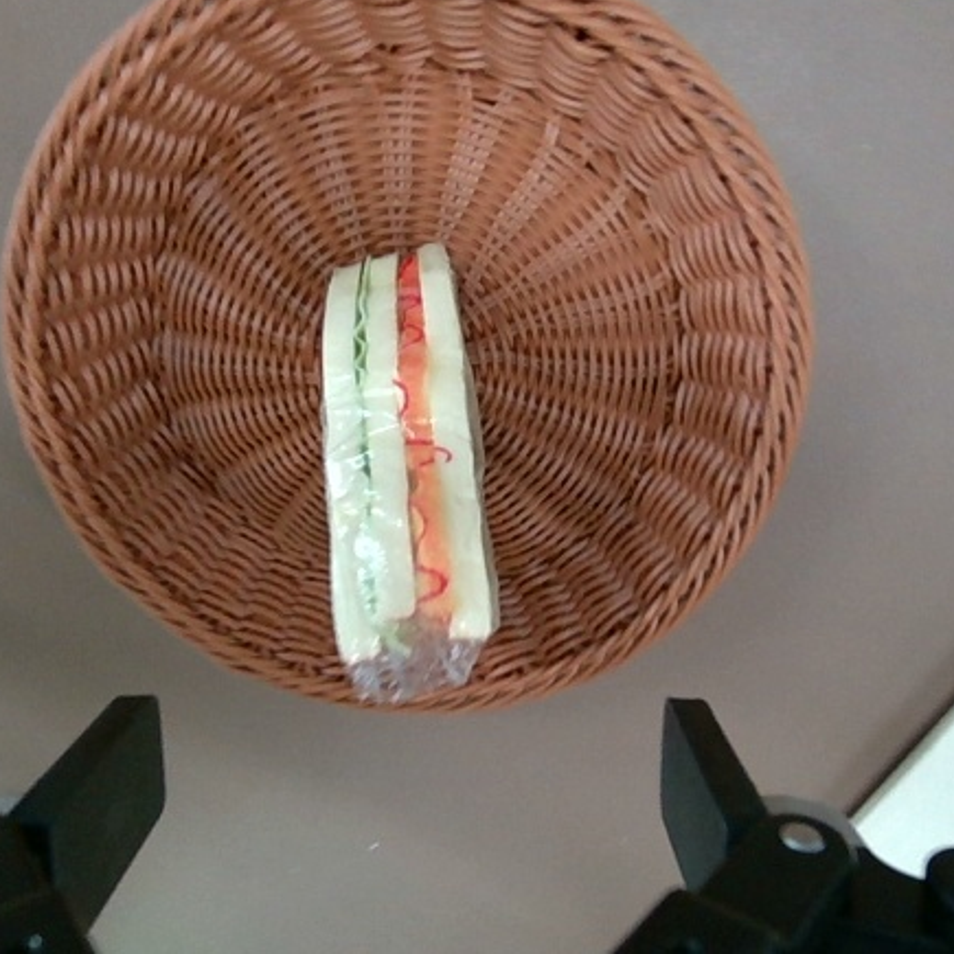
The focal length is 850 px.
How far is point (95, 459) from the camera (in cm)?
34.1
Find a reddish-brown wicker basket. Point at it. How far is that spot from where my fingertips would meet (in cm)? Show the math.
Where the fingertips would meet: at (418, 711), depth: about 16.3 cm
Reddish-brown wicker basket: at (652, 231), depth: about 33.1 cm
Forward = object depth - fingertip depth = 33.1 - 16.3 = 16.8 cm
Right of the fingertips: about 7.8 cm
Down from the fingertips: about -13.3 cm
Straight-line distance = sqrt(forward^2 + right^2 + down^2) = sqrt(16.8^2 + 7.8^2 + (-13.3)^2) = 22.8 cm
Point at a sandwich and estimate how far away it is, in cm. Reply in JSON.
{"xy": [402, 485], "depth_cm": 27.6}
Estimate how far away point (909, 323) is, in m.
0.347
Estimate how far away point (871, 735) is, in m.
0.414
